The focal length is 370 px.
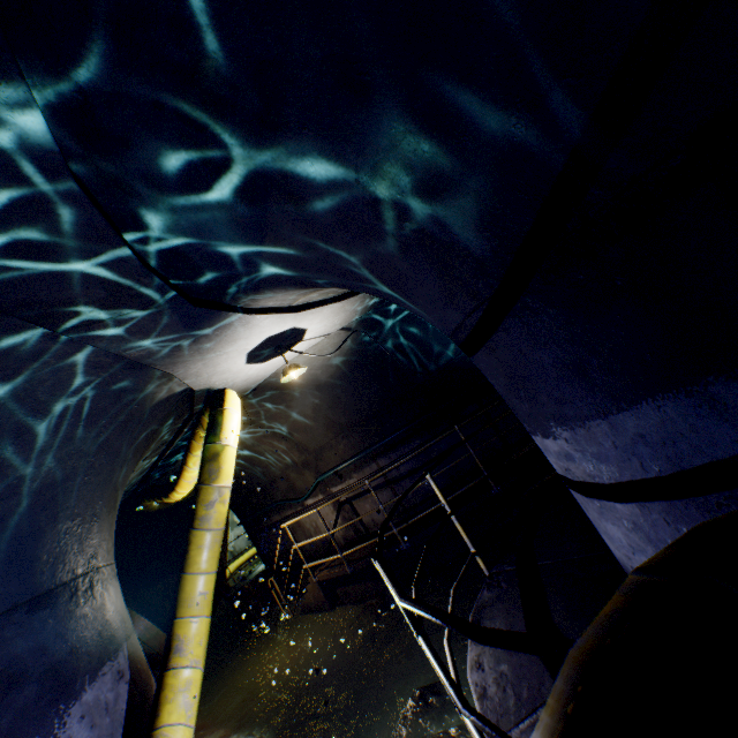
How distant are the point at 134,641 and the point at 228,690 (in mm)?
3896

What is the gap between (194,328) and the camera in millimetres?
3754

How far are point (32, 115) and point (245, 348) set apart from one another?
3.53 m

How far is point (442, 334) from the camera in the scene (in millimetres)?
7836

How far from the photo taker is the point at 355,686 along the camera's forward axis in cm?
521

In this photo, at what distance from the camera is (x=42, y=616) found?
10.8ft

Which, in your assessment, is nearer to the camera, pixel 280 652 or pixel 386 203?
pixel 386 203

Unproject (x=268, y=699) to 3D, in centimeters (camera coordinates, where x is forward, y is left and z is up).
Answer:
(598, 163, -535)

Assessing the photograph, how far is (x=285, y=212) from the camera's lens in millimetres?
2324

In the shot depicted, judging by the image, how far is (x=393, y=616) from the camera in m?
6.16

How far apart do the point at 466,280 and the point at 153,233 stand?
2.08 metres

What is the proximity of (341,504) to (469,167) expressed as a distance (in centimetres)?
831

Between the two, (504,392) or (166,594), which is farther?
(166,594)

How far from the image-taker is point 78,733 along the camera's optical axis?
3.12 metres

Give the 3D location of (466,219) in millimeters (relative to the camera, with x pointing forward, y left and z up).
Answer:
(1928, -509, 780)

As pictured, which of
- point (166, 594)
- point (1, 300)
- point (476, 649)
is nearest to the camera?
point (1, 300)

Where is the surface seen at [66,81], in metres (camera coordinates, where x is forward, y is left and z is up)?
(1.54, 1.26, 1.20)

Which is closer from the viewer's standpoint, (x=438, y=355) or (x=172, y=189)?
(x=172, y=189)

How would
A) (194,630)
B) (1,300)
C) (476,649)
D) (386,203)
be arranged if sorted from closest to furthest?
(386,203) < (1,300) < (476,649) < (194,630)

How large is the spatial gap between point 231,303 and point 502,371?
2852mm

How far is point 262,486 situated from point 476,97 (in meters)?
10.7

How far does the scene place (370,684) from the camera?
5070mm

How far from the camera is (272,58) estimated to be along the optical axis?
1559 millimetres
